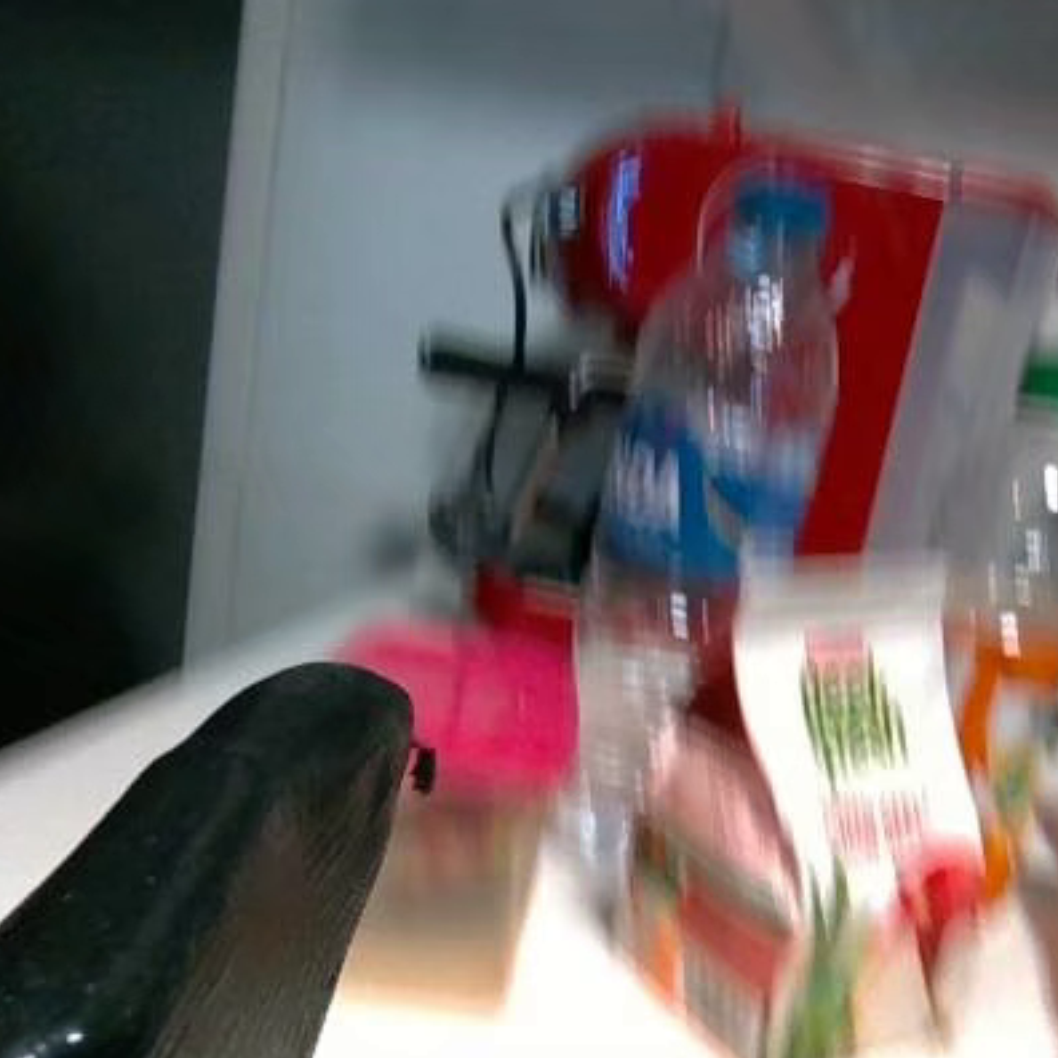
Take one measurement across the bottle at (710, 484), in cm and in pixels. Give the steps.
Actual span ≈ 22.1 cm
Edge pixels: (611, 907), (782, 179)
Apparent span = √((782 − 611)² + (907 − 179)²) = 748 px
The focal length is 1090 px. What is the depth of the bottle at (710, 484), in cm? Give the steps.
Distance = focal length × actual span ÷ apparent span = 1090 × 22.1 ÷ 748 = 32.2 cm
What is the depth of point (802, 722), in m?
0.25
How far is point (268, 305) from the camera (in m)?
0.74
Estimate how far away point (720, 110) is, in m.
0.70
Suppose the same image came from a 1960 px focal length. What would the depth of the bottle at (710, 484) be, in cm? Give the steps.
Distance = focal length × actual span ÷ apparent span = 1960 × 22.1 ÷ 748 = 57.9 cm
